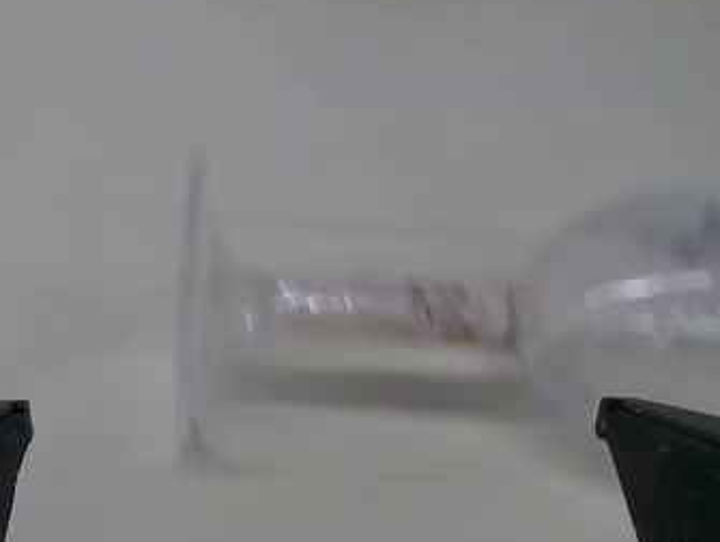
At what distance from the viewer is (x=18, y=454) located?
0.301 feet

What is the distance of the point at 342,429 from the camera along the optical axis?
0.230m

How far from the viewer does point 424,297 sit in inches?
10.25

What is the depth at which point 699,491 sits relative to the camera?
0.087 m

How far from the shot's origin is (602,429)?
0.351ft

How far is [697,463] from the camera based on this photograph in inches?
3.45

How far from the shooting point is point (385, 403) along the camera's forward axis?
23.7 cm

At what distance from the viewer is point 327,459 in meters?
0.221
